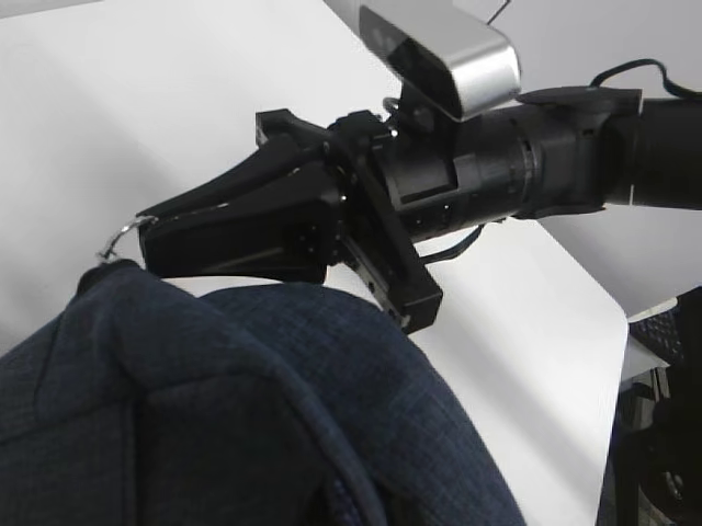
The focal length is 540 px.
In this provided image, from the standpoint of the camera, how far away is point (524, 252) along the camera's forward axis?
25.38 inches

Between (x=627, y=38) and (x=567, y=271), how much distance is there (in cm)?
27.4

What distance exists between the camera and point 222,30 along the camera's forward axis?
0.582 m

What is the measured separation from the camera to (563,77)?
2.192 feet

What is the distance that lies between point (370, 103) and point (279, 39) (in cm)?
12.8

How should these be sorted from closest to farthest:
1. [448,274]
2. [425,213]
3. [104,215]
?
1. [425,213]
2. [104,215]
3. [448,274]

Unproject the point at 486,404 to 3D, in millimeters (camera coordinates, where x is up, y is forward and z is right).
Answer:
(-144, 489, 122)

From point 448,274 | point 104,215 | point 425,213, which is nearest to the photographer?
point 425,213

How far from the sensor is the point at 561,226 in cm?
72.6

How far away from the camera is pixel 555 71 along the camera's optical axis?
66.5 cm

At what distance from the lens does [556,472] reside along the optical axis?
48.7 centimetres

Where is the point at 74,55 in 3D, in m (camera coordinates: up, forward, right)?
(0.161, 0.462, -0.235)

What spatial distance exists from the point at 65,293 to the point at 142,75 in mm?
227

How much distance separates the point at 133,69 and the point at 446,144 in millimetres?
357

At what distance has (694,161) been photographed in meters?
0.263

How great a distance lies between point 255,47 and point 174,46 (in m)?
0.096

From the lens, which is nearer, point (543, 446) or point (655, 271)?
point (543, 446)

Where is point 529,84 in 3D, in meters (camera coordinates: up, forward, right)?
(0.204, 0.691, 0.227)

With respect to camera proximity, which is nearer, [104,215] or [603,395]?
[104,215]

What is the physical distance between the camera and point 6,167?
0.384m

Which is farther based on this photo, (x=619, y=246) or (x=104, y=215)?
(x=619, y=246)

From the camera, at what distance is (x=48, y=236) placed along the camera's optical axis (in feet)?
1.233

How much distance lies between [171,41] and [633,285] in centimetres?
64.6
